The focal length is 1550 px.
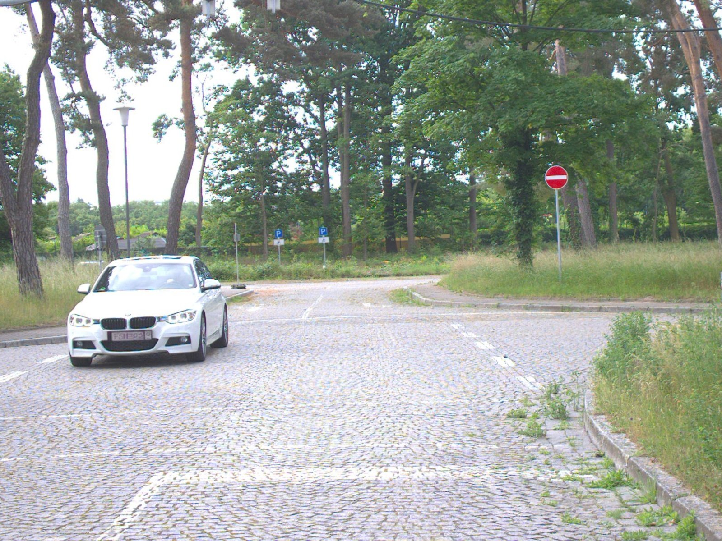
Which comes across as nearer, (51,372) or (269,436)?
(269,436)

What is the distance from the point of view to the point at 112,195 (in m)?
66.0

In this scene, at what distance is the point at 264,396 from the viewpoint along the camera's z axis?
15878 millimetres

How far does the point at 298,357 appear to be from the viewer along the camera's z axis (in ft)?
69.8

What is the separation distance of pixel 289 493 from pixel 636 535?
7.47 feet

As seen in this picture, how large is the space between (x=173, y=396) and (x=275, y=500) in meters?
7.20

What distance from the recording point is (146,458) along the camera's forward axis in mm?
11459

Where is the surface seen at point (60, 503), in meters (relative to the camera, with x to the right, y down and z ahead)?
(-1.85, 1.42, 9.53)

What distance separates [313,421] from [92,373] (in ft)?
23.0

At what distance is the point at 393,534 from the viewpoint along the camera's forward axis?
8.34 metres

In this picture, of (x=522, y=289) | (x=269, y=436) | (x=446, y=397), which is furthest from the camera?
(x=522, y=289)

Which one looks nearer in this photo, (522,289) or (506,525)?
(506,525)

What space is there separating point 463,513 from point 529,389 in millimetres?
7218

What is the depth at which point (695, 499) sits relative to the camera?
28.8ft

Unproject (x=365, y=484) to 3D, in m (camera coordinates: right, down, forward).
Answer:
(0.03, 1.37, 9.99)

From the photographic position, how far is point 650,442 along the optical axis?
10.6m

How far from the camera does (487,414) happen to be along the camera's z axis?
1384 centimetres

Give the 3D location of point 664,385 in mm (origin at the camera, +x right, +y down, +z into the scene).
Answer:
(2345, 880, 11906)

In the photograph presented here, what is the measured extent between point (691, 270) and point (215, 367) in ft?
60.5

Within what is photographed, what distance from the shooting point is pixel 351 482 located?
1011cm

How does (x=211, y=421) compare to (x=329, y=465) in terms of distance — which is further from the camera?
(x=211, y=421)

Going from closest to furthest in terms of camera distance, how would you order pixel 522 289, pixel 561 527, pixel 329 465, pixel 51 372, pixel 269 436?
pixel 561 527
pixel 329 465
pixel 269 436
pixel 51 372
pixel 522 289

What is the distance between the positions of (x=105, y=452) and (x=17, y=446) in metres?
1.31
